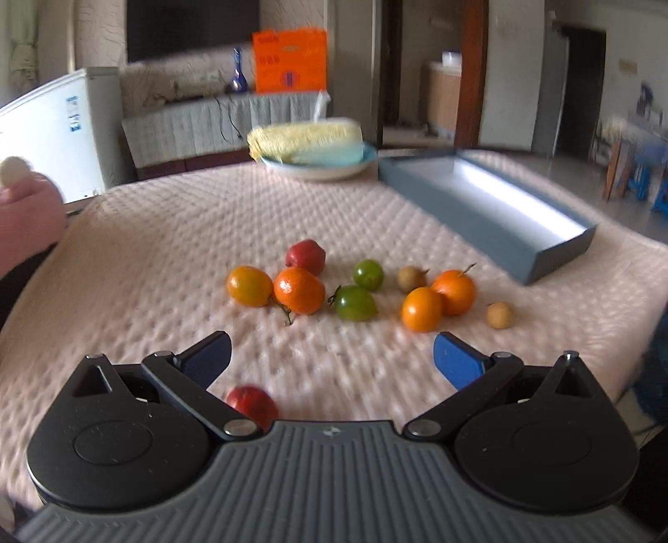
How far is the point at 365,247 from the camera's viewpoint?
320 millimetres

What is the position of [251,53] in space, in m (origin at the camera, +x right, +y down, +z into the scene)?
(-0.529, -1.349, 1.641)

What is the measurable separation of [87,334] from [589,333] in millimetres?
443

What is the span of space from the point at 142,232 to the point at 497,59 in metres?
2.98

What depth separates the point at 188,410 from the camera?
2.56 inches

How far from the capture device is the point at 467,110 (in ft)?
7.84

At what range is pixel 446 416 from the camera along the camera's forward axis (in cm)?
6.2

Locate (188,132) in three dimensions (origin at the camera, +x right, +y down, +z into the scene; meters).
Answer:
(-0.820, -0.737, 1.534)

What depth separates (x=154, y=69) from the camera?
1.54 metres

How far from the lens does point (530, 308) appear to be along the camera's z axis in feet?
0.78

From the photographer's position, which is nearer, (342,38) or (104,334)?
(104,334)

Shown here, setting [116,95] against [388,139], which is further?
[388,139]

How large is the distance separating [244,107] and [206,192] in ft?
4.44

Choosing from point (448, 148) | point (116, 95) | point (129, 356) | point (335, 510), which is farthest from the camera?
point (448, 148)

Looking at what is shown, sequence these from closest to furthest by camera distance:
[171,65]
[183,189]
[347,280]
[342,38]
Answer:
[347,280] → [183,189] → [171,65] → [342,38]

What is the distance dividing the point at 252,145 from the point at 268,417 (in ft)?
1.52

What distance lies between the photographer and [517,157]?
2667mm

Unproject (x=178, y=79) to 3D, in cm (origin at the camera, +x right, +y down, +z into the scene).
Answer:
(-104.4, -122.8, 165.0)

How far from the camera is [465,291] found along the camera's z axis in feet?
0.73

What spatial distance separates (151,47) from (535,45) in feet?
10.78

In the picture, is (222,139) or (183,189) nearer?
(183,189)

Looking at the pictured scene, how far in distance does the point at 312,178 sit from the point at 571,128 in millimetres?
4206

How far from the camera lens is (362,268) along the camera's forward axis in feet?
0.84
